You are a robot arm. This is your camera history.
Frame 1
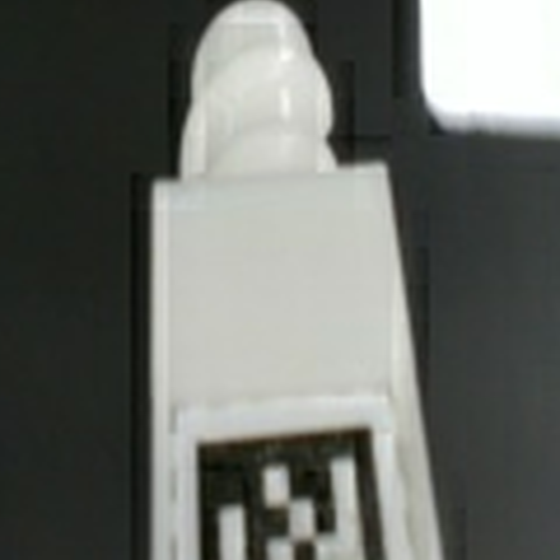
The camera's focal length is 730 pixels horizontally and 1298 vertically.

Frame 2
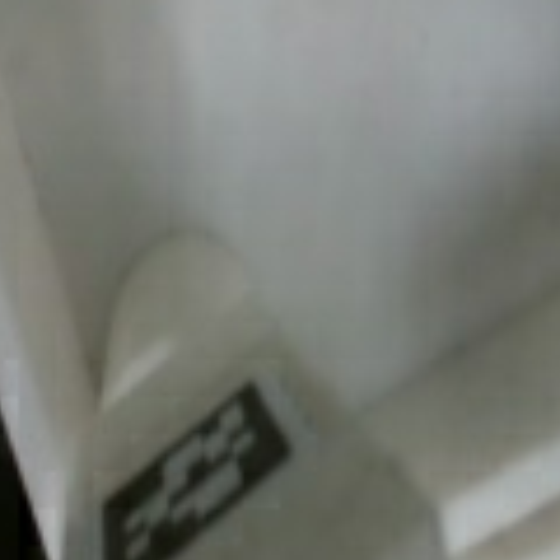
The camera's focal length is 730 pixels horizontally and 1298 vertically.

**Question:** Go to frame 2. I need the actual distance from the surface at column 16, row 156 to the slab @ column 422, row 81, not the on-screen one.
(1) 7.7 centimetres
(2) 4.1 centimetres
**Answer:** (1) 7.7 centimetres

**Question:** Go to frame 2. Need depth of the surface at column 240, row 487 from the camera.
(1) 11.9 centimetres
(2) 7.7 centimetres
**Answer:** (2) 7.7 centimetres

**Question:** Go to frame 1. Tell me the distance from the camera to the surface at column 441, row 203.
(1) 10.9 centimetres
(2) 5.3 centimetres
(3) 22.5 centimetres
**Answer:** (3) 22.5 centimetres

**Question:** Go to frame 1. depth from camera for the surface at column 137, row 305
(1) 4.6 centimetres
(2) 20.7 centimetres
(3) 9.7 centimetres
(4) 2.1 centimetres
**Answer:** (2) 20.7 centimetres

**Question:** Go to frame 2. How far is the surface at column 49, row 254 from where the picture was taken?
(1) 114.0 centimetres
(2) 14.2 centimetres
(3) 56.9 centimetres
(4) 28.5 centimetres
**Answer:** (2) 14.2 centimetres

